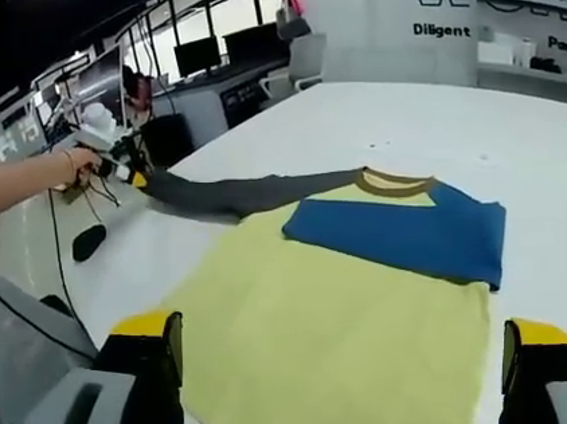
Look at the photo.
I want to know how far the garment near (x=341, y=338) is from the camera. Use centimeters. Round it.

25

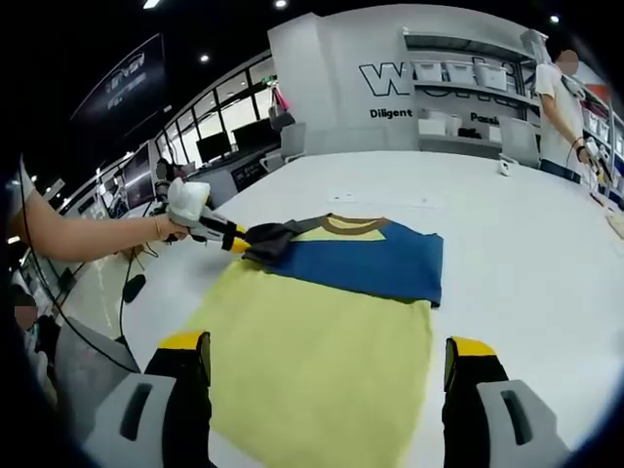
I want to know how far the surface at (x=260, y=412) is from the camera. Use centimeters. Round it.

15

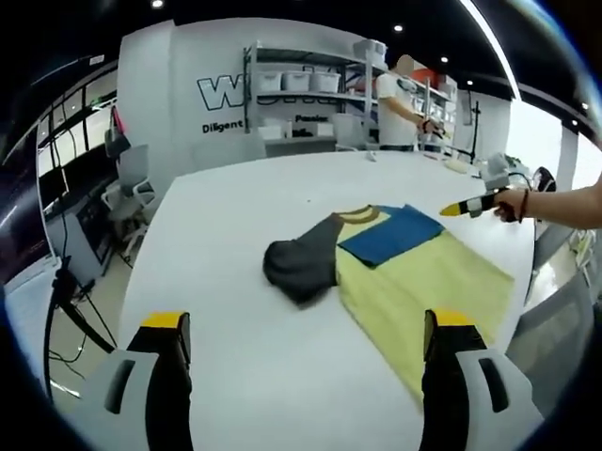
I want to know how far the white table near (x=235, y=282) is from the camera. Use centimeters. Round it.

31

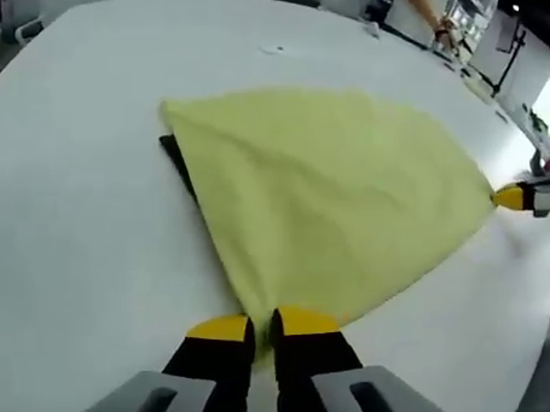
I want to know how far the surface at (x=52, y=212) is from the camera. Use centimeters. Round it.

12

